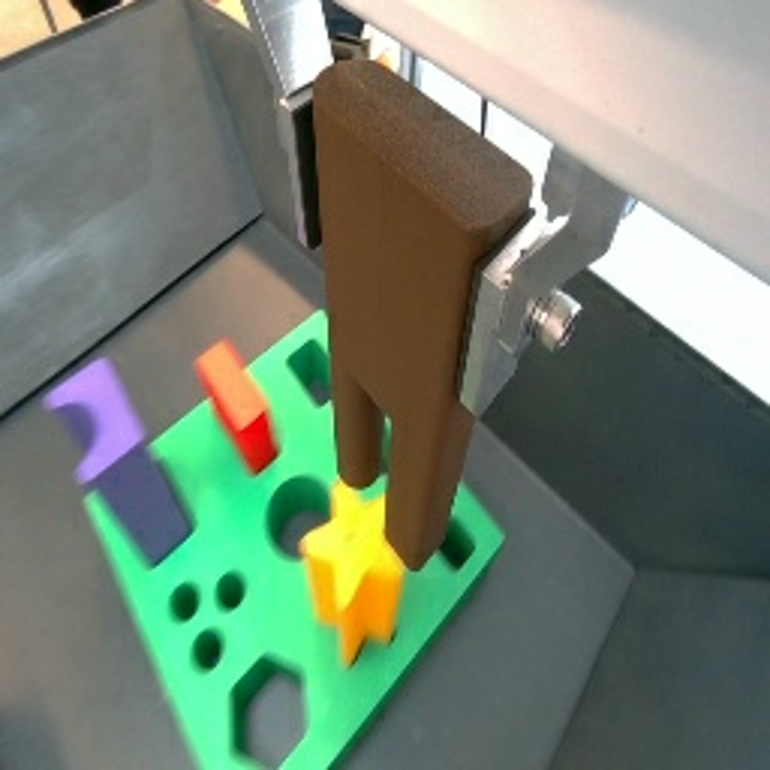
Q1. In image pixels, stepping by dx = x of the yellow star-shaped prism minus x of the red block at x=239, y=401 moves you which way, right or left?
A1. Right.

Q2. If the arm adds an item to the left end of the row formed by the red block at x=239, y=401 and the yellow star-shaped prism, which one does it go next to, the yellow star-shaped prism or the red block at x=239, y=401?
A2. The red block.

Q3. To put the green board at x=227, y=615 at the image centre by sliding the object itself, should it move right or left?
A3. Right.

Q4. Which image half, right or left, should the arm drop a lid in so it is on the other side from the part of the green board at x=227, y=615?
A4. Right.

